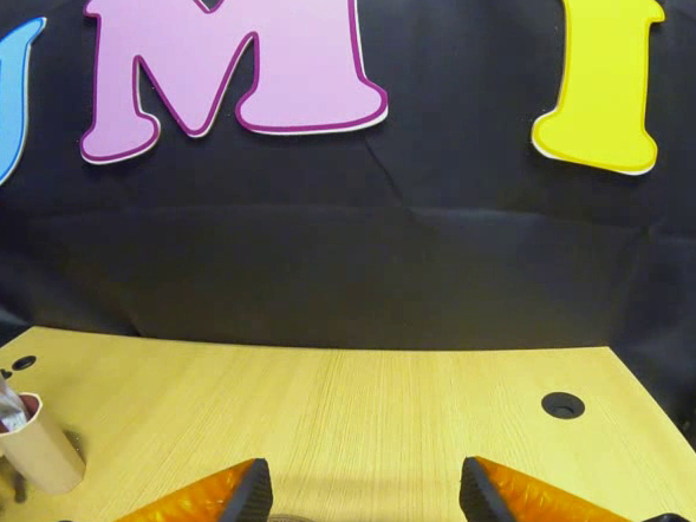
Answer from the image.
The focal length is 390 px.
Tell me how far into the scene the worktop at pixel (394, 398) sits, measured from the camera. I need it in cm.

In camera coordinates, the worktop at pixel (394, 398) has a depth of 40 cm.

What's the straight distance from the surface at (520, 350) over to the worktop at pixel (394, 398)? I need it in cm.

The real-world distance between the surface at (520, 350) and the worktop at pixel (394, 398) is approximately 20 cm.

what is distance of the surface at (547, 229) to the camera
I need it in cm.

The range from the camera to the surface at (547, 229) is 38 cm.

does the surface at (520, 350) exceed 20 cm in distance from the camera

yes

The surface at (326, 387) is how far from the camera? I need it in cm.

The depth of the surface at (326, 387) is 43 cm.

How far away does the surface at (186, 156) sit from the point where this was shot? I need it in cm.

Relative to the camera, the surface at (186, 156) sits at a depth of 38 cm.

